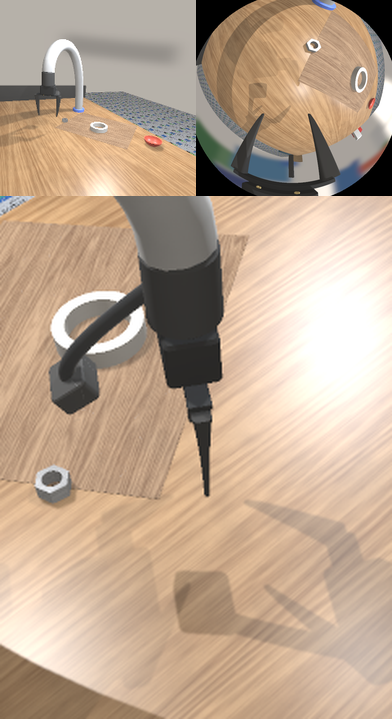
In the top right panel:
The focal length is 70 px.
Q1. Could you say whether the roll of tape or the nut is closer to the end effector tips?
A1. nut

